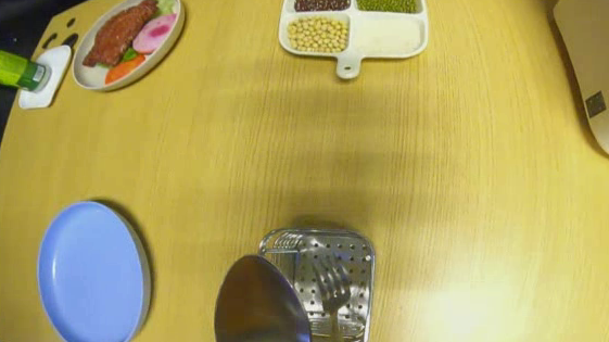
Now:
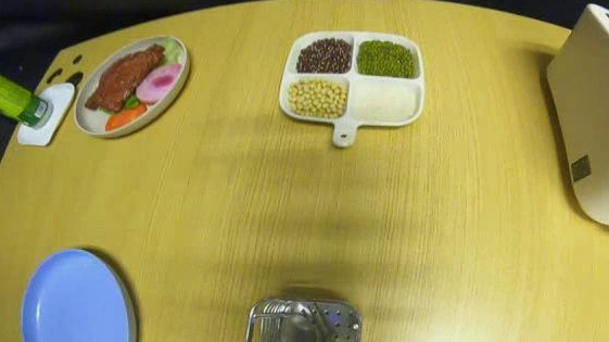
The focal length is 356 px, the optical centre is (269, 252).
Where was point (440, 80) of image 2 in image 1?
[444, 16]
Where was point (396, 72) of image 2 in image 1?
[398, 7]
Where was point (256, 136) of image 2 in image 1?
[258, 74]
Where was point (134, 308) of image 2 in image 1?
[146, 255]
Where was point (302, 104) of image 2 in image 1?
[302, 41]
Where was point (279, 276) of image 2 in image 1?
[289, 209]
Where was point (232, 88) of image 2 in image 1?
[231, 31]
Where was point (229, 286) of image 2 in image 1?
[240, 223]
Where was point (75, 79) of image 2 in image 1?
[71, 41]
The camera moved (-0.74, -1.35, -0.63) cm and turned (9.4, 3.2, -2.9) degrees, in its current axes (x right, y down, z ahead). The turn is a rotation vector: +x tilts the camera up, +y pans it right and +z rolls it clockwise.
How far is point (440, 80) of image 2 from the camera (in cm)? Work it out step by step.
In image 1: (444, 16)
Lens distortion: too large to triangulate
Estimated depth ≈ 32.0 cm
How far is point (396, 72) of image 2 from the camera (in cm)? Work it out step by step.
In image 1: (398, 7)
Lens distortion: too large to triangulate
Estimated depth ≈ 32.8 cm
